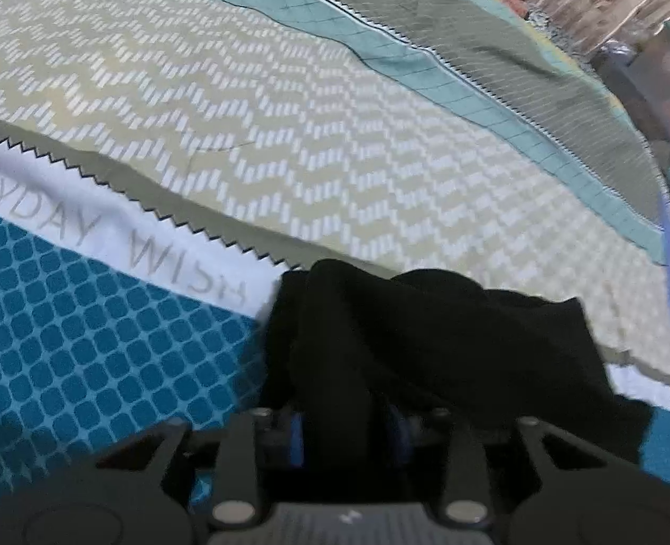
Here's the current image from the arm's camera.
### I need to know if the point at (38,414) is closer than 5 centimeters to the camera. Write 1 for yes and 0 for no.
0

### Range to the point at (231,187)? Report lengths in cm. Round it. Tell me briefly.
Around 23 centimeters.

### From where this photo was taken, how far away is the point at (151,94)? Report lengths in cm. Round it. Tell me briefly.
23 centimeters from the camera.

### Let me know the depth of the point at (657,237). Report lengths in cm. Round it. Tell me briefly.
64 centimeters from the camera.

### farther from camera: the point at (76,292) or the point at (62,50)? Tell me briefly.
The point at (62,50), it's more distant.

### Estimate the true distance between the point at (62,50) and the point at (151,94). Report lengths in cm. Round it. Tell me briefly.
Close to 9 centimeters.

